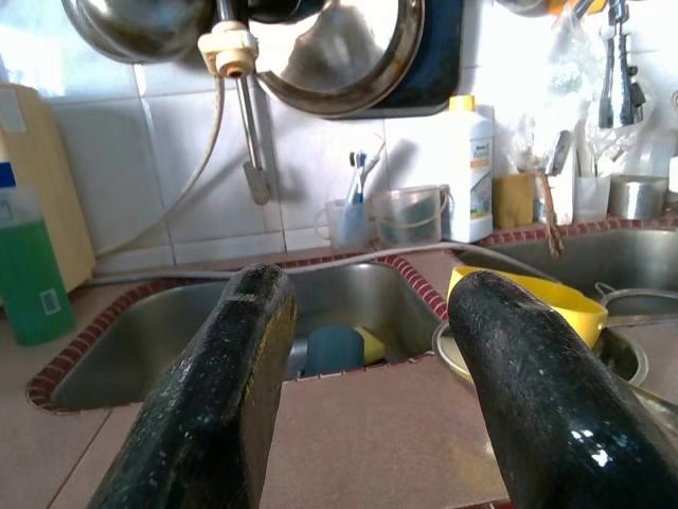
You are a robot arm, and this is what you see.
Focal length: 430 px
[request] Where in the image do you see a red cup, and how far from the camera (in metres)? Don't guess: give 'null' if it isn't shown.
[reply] null
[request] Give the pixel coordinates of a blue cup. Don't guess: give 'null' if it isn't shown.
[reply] (331,349)
